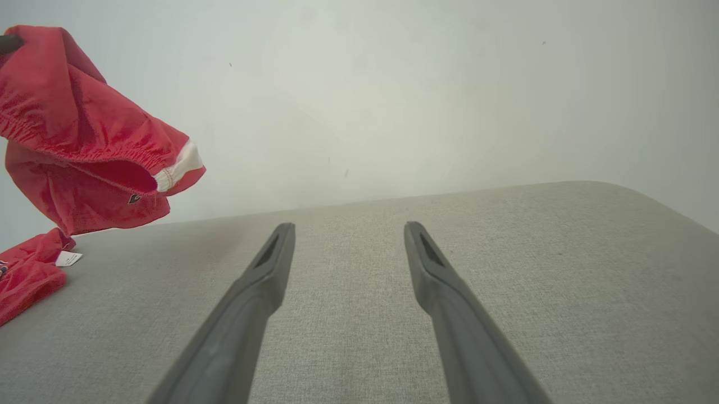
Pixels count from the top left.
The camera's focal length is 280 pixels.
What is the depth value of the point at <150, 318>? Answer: 25.4cm
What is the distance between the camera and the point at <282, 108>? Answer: 52.2cm
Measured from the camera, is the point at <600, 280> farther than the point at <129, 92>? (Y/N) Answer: N
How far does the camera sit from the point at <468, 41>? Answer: 45.2cm
